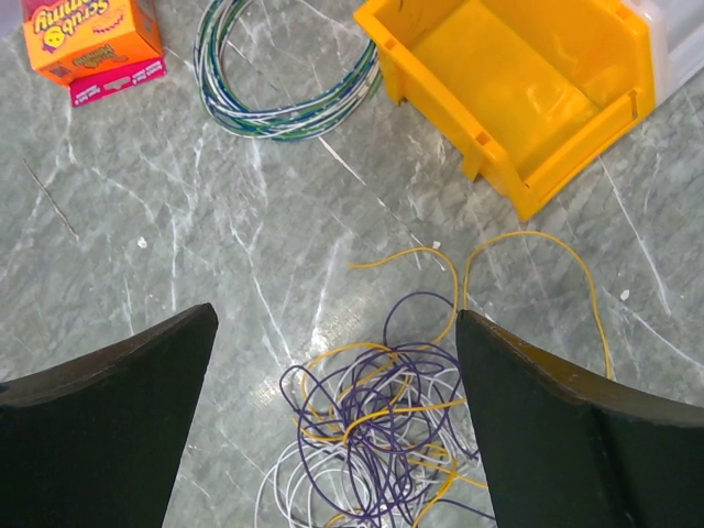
- Which edge of the photo, right or left, is the orange Scrub Mommy box located at <77, 39> farther from?
- right
- Which way does the yellow bin located at <531, 85> travel if it's shoved outward, away from the photo's middle, left or right?
- right
